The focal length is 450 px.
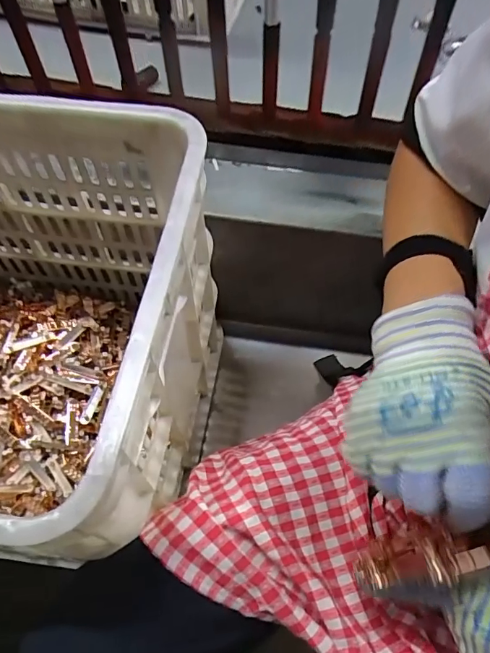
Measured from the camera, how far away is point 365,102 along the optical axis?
514 millimetres

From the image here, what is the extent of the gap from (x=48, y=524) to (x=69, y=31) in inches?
18.82

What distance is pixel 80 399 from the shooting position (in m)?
0.509

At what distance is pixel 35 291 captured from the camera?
594 mm

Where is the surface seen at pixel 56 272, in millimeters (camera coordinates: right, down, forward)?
(-226, -55, 583)

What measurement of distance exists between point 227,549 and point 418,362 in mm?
177

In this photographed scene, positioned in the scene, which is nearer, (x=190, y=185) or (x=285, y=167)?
(x=190, y=185)

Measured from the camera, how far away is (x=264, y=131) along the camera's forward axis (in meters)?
0.530

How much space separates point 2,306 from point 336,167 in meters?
0.416

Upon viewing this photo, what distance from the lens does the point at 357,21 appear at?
1.486 ft

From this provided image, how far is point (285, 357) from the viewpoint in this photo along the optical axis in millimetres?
599

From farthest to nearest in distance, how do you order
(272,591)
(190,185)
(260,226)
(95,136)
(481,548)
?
(260,226) → (95,136) → (190,185) → (272,591) → (481,548)

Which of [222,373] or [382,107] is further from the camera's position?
[222,373]

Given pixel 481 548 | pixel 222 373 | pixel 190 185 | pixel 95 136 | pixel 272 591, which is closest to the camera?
pixel 481 548

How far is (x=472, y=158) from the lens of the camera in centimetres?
32.1

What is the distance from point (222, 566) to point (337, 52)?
468 mm

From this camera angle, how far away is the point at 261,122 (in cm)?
53.1

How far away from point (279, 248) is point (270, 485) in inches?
10.94

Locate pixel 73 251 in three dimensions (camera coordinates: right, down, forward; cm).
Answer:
(-19.2, -7.5, 54.9)

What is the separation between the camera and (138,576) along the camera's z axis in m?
0.295

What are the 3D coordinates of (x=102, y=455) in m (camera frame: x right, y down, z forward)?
(-0.079, 0.074, 0.246)

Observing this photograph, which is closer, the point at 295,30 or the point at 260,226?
the point at 260,226

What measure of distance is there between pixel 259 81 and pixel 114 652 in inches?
26.13
